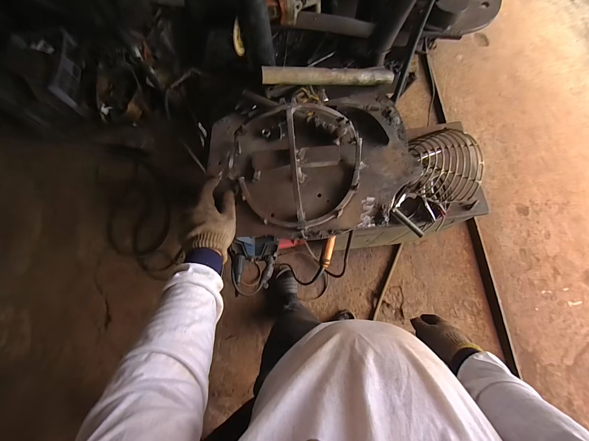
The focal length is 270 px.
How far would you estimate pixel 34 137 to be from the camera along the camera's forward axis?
132.3 centimetres

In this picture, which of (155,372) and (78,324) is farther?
(78,324)

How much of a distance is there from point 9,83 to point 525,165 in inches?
98.65

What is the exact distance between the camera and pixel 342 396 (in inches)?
9.91

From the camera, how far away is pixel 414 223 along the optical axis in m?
0.789

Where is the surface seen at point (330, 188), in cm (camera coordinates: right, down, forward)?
(6.9, -6.3, 51.8)

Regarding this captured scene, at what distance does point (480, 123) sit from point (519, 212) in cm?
50.0

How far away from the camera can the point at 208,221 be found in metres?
0.454

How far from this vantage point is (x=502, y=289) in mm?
1196

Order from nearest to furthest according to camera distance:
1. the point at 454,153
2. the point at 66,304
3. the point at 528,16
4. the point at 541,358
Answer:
the point at 454,153, the point at 541,358, the point at 66,304, the point at 528,16

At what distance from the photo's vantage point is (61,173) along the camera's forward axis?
135.1 centimetres

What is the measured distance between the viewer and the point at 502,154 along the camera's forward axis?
1.359m

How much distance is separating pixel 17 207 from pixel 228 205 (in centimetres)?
150.1

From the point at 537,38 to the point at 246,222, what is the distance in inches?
81.81

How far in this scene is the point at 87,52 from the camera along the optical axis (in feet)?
4.412

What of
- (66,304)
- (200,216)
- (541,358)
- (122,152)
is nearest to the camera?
(200,216)

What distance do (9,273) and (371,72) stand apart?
1729mm

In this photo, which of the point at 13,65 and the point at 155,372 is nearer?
the point at 155,372

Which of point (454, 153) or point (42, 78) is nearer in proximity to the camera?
point (454, 153)

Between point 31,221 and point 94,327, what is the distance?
62.5cm

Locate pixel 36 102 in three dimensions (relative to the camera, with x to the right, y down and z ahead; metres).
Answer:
(-1.241, -0.565, 1.280)

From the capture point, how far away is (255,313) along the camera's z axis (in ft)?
4.015

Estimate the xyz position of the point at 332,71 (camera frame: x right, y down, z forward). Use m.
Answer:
(0.078, -0.307, 0.549)
